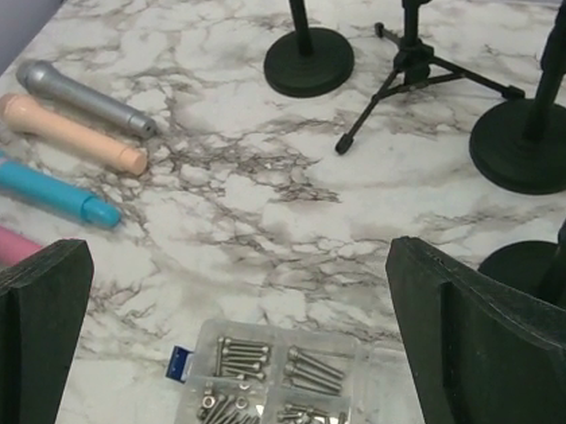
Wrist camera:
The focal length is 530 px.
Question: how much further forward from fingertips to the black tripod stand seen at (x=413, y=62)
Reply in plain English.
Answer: Around 0.356 m forward.

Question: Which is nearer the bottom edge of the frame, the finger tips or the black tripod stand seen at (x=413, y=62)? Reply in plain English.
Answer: The finger tips are closer to the bottom edge than the black tripod stand seen at (x=413, y=62).

